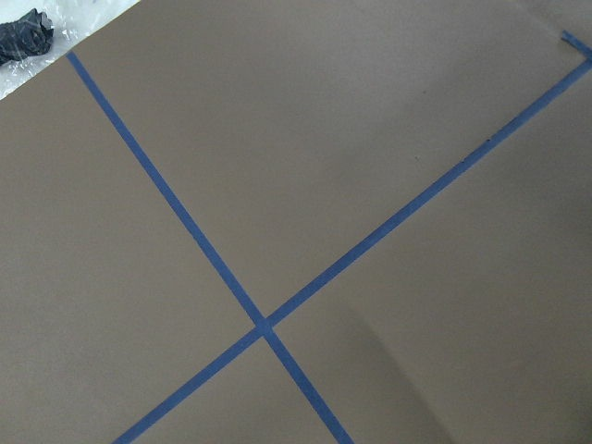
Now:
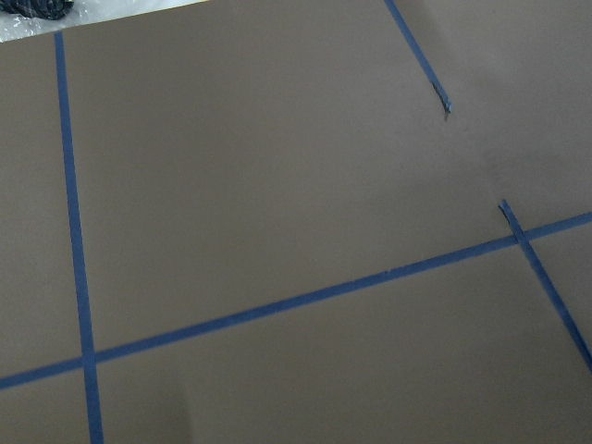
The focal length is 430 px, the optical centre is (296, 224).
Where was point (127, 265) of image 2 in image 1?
[252, 233]
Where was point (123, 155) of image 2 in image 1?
[194, 139]
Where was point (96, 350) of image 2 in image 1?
[265, 315]
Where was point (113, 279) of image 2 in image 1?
[246, 250]
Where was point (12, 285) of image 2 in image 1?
[158, 293]
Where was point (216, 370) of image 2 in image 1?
[382, 287]
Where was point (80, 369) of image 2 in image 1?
[261, 339]
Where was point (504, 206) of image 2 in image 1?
[567, 37]
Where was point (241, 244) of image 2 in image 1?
[346, 172]
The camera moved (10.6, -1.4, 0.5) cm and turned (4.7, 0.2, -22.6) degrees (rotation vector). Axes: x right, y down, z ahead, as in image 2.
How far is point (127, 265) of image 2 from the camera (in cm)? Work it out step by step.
Match in image 1: (252, 233)
Lens distortion: small
Corrected for the turn = (252, 233) rotated by (-4.7, -0.2, 22.6) degrees = (243, 250)
Disparity in x = 243 - 127 = 116 px
Pixels from centre = 243 - 296 = -53 px
Depth = (focal length * move right - pixels from centre * move ahead) / disparity = (430 * 10.6 - (-53) * 0.5) / 116 = (4558 - (-26.5)) / 116 = 4584.5 / 116 = 39.5 cm
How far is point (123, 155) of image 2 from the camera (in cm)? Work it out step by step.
Match in image 1: (194, 139)
Lens distortion: small
Corrected for the turn = (194, 139) rotated by (-4.7, -0.2, 22.6) degrees = (227, 142)
Disparity in x = 227 - 123 = 104 px
Pixels from centre = 227 - 296 = -69 px
Depth = (focal length * move right - pixels from centre * move ahead) / disparity = (430 * 10.6 - (-69) * 0.5) / 104 = (4558 - (-34.5)) / 104 = 4592.5 / 104 = 44.2 cm
